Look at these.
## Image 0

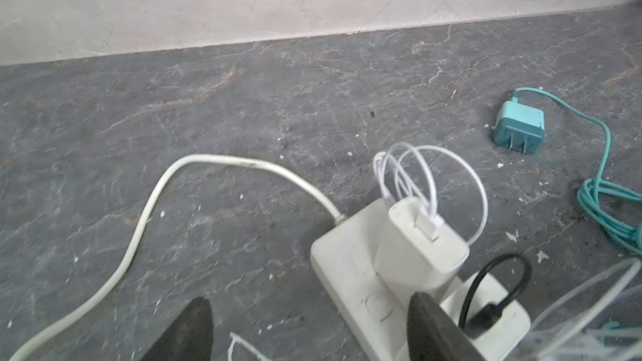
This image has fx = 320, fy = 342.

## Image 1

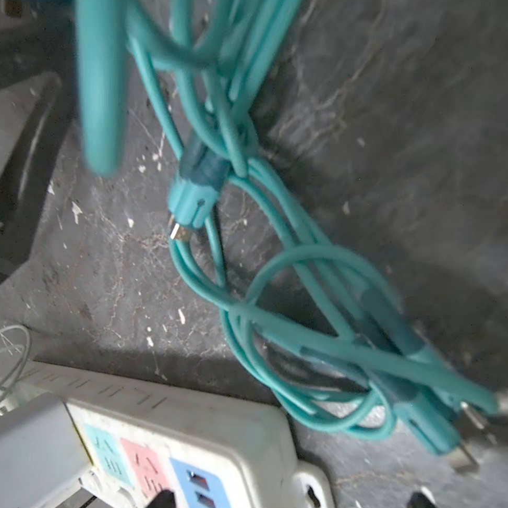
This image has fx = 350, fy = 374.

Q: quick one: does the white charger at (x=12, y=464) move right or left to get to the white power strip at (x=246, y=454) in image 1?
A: Right.
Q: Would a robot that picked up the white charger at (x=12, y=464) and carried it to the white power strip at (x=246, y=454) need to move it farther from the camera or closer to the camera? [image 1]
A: Closer.
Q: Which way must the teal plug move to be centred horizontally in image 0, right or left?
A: Left.
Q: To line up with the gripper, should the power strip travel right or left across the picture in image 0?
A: Left.
